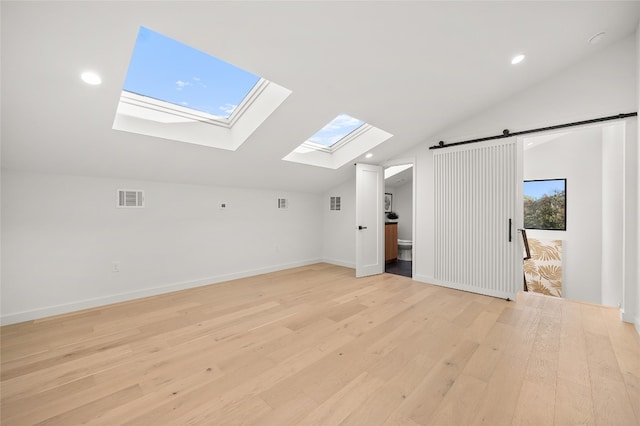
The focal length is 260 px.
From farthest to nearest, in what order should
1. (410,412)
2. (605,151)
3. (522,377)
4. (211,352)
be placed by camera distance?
(605,151) → (211,352) → (522,377) → (410,412)

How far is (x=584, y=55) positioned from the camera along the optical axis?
3004 mm

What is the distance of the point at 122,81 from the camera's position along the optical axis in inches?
82.5

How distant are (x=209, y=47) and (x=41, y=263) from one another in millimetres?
3149

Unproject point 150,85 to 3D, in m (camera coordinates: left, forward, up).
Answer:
(1.76, 2.69, 1.32)

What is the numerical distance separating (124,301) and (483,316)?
14.8 ft

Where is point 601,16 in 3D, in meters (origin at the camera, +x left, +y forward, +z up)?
(-2.67, 2.45, 1.86)

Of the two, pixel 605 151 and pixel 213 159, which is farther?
pixel 605 151

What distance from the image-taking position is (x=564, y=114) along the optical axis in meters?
3.22

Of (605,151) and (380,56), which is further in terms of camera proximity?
(605,151)

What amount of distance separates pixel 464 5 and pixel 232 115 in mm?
2650

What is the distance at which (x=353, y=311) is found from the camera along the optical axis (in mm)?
3135

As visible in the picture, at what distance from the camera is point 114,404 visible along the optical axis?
163 cm

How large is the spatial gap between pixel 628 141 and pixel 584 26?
133 cm

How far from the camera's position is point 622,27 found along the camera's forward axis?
2.67 meters

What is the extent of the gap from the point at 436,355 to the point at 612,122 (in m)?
3.28

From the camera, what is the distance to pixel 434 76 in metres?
2.82

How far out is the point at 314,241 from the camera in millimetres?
6000

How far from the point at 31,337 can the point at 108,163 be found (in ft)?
6.24

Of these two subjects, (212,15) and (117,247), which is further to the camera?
(117,247)

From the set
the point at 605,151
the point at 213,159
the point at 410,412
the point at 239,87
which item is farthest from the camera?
the point at 605,151

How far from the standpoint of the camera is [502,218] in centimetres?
363

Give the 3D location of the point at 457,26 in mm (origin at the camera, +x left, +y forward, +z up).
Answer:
(-1173, 2209, 1592)
